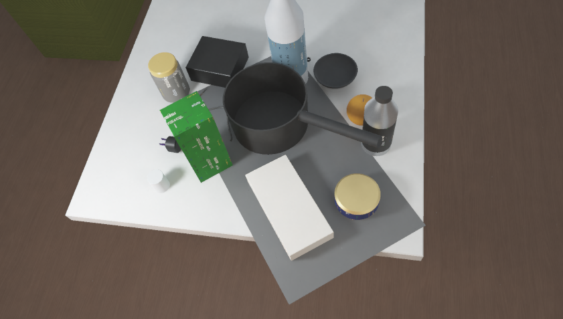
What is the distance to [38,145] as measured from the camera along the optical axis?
1.876m

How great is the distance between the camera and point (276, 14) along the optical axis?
0.847 metres

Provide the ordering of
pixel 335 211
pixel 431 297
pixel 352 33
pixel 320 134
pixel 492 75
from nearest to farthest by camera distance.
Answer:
pixel 335 211
pixel 320 134
pixel 352 33
pixel 431 297
pixel 492 75

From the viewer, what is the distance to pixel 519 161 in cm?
162.5

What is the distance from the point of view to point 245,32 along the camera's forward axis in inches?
44.37

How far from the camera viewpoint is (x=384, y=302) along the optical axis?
1438 mm

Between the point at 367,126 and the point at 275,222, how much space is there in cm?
24.9

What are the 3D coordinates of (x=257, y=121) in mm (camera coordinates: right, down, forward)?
(-53, -83, 989)

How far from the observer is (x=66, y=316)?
1520 mm

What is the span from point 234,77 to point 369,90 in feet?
0.980

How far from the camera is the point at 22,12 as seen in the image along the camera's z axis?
1865 millimetres

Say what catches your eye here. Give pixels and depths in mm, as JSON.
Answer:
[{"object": "plug", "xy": [171, 145], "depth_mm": 946}, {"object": "can", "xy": [357, 196], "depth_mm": 846}, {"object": "box", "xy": [216, 61], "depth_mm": 1025}]

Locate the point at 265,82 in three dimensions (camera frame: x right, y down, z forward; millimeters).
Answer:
(-34, -170, 997)

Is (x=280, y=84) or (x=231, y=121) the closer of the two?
(x=231, y=121)

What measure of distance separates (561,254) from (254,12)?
1.216m

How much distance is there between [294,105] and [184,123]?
29.5 centimetres

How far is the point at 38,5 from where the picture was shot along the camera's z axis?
1.816 m

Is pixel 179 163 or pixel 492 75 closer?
pixel 179 163
